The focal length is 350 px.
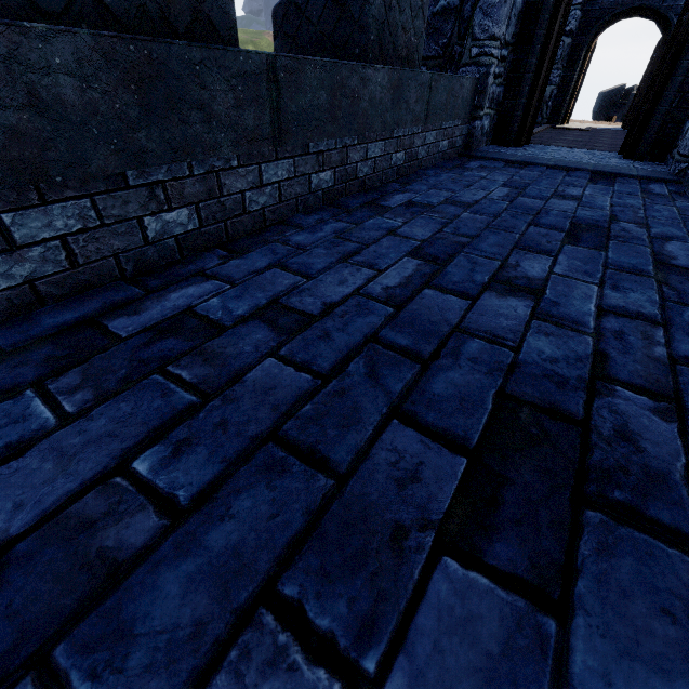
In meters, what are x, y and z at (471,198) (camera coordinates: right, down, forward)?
(1.32, -1.52, 3.61)

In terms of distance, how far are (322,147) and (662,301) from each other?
2.61m

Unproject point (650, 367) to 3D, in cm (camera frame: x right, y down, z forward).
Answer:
(130, 10, 147)

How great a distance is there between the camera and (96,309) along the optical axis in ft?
5.48

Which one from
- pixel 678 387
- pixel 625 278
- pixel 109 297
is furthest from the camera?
pixel 625 278

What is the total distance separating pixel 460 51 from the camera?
5493 mm

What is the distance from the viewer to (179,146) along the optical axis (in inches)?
75.2

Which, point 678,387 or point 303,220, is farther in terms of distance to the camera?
point 303,220

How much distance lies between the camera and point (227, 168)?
2.22 m

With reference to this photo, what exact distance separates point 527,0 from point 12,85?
7533mm

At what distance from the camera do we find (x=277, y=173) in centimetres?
259

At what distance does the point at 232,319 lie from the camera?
164 centimetres

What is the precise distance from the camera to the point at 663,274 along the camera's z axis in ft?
7.39

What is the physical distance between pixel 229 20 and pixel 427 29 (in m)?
5.02

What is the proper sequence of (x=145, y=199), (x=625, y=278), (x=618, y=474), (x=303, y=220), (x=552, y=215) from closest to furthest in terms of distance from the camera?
(x=618, y=474) < (x=145, y=199) < (x=625, y=278) < (x=303, y=220) < (x=552, y=215)

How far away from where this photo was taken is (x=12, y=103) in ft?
4.37

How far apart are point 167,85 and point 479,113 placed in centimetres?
559

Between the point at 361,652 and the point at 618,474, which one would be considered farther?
the point at 618,474

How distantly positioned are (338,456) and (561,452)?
2.36 ft

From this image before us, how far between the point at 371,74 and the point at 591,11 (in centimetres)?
1214

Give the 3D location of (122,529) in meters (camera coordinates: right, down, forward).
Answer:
(-0.56, 0.47, 0.87)

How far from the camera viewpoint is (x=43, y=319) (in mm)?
1573

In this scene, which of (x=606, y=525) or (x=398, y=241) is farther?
(x=398, y=241)
